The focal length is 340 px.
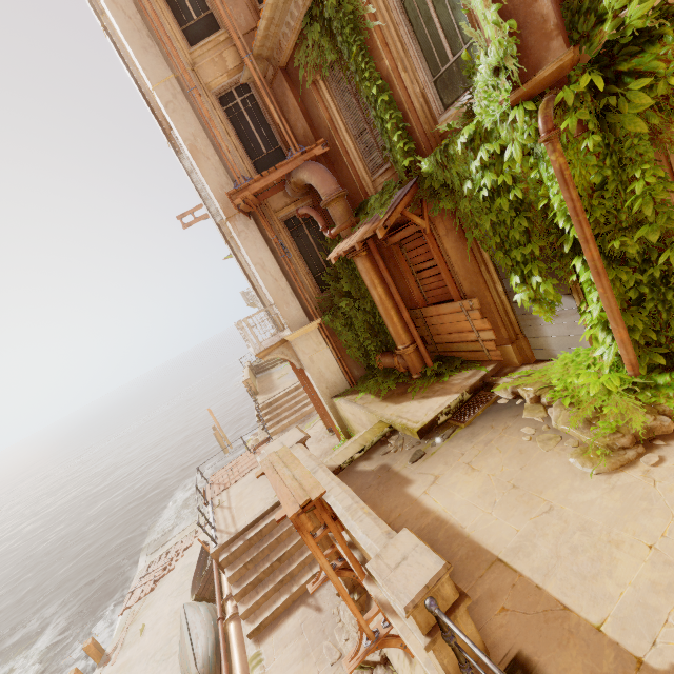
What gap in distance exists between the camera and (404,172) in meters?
7.43

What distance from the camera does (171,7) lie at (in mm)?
9336

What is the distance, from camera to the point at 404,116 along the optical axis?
6.52m

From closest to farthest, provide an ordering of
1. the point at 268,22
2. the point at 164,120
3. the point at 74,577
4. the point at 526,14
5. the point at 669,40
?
the point at 669,40 → the point at 526,14 → the point at 268,22 → the point at 164,120 → the point at 74,577

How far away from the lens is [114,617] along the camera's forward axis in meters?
21.4

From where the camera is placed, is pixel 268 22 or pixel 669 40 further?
pixel 268 22

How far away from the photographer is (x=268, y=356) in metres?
10.6

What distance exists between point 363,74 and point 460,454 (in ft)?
24.1

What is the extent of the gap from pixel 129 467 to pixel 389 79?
221 feet

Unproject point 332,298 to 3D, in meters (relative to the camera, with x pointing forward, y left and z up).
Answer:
(10.39, 0.15, 1.19)

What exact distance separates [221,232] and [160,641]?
16.7 m

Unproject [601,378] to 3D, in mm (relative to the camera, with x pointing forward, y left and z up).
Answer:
(5195, -4083, -641)

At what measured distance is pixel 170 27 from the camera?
30.0 feet

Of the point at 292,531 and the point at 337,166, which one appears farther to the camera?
the point at 292,531

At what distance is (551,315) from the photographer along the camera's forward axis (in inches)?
235

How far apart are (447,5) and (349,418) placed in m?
9.38

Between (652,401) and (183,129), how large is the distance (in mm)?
11920

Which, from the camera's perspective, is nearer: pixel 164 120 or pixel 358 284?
pixel 358 284

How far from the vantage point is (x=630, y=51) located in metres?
3.81

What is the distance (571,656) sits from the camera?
113 inches

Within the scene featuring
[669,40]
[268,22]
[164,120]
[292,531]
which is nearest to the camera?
[669,40]

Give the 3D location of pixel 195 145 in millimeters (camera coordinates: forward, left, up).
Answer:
(9508, 3996, 5393)

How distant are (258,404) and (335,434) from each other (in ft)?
26.1
